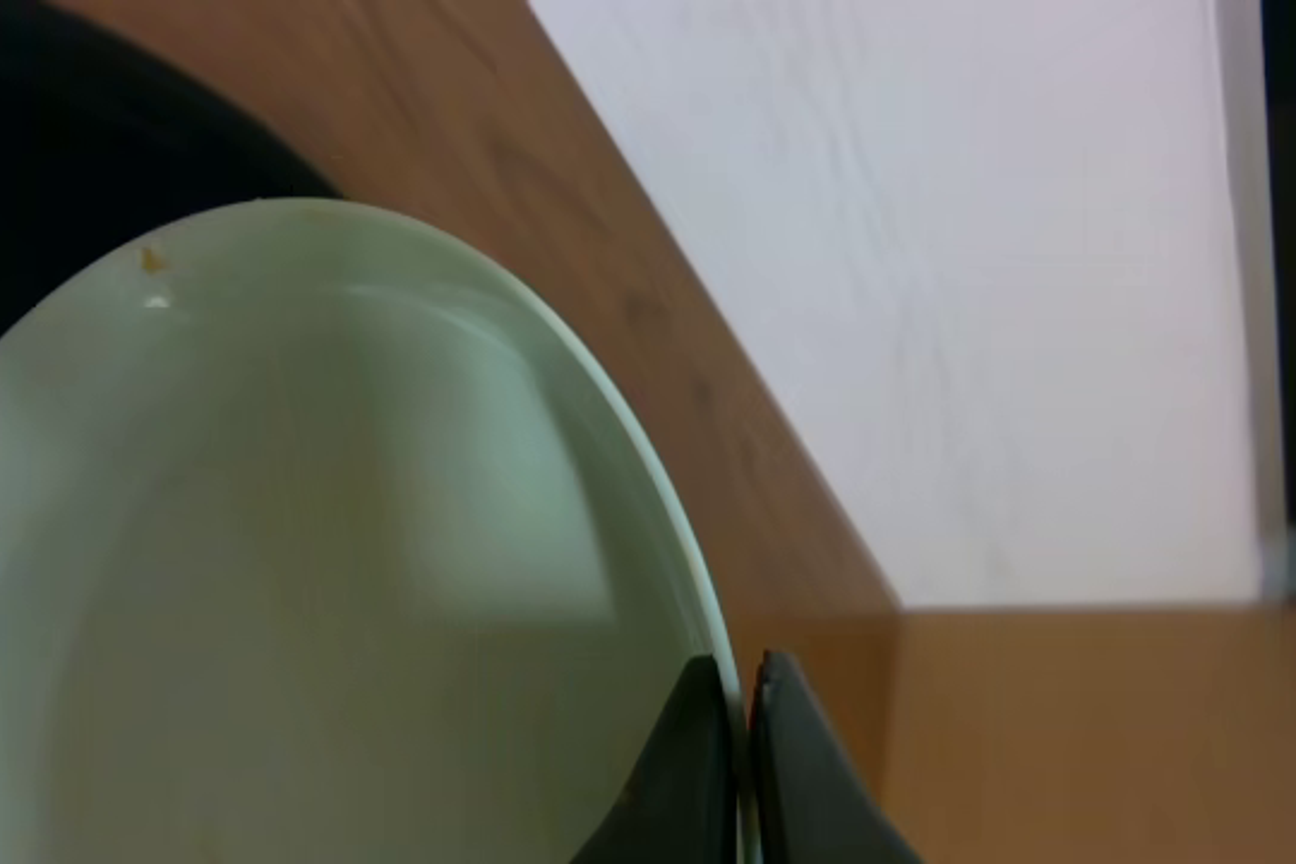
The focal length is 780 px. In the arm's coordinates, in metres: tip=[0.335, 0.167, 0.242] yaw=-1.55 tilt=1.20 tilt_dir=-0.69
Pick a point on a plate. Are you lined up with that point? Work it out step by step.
Plate: at (320, 529)
Going straight down, the gripper lands at: (311, 709)
Offset right in the picture ≈ -0.004 m
Offset up in the picture ≈ 0.031 m
Picture right, in the arm's axes = (cos(yaw), sin(yaw)) = (cos(-1.55), sin(-1.55)) = (0.021, -1.000)
Picture up, in the arm's axes = (-sin(yaw), cos(yaw)) = (1.000, 0.021)
Move = offset right × picture right + offset up × picture up = -0.004 × (0.021, -1.000) + 0.031 × (1.000, 0.021) = (0.031, 0.005) m
Goal = tip + move = (0.335, 0.167) + (0.031, 0.005) = (0.366, 0.172) m
Distance to move = √(0.031² + 0.005²) = 0.031 m
Lined up (within 0.02 m)? 0.031 ≥ 0.02, so no
